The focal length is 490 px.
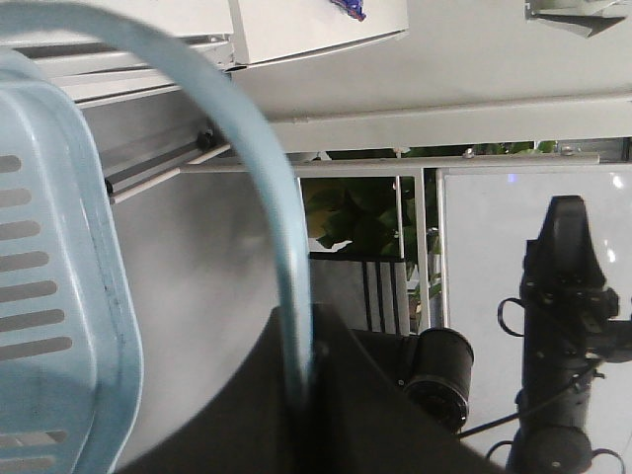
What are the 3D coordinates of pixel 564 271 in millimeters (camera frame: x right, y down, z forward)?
(217, 47, 410)

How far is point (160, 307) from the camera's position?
148.4 centimetres

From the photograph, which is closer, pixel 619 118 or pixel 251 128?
pixel 251 128

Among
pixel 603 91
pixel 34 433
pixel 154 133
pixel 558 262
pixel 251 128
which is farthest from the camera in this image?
pixel 154 133

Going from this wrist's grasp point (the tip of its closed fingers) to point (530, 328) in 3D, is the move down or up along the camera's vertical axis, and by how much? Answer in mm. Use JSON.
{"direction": "down", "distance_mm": 69}

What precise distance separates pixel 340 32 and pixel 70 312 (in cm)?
61.5

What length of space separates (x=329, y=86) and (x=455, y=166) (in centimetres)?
53.0

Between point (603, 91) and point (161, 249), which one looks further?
point (161, 249)

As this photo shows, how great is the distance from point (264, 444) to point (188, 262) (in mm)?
1591

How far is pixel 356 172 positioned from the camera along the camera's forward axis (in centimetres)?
119.2

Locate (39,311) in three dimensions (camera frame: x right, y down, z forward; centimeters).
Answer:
(-12.6, 4.6, 23.4)

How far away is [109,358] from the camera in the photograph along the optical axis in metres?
0.229

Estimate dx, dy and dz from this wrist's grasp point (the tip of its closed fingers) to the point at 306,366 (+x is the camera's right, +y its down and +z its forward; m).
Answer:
(0.000, -0.003, -0.033)

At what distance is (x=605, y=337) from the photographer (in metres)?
0.406

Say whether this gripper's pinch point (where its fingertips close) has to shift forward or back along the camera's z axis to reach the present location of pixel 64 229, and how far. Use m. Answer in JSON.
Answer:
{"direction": "forward", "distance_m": 0.102}

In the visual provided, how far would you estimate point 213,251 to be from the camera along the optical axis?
1.738 metres

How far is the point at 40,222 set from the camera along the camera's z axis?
8.80 inches

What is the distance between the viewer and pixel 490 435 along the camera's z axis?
0.482 m

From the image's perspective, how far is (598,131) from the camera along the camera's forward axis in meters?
1.247

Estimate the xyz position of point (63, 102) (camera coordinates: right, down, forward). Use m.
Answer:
(-0.102, -0.048, 0.208)

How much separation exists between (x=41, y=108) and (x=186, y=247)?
1.416 metres

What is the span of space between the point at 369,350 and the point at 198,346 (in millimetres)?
1290

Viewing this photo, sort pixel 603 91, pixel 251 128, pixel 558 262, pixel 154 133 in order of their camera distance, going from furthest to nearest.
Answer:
pixel 154 133 > pixel 603 91 > pixel 558 262 > pixel 251 128

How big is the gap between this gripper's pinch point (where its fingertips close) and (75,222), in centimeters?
14.8

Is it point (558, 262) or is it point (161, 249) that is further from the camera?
point (161, 249)

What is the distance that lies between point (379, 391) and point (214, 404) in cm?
2.7

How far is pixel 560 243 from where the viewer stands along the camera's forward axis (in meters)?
0.407
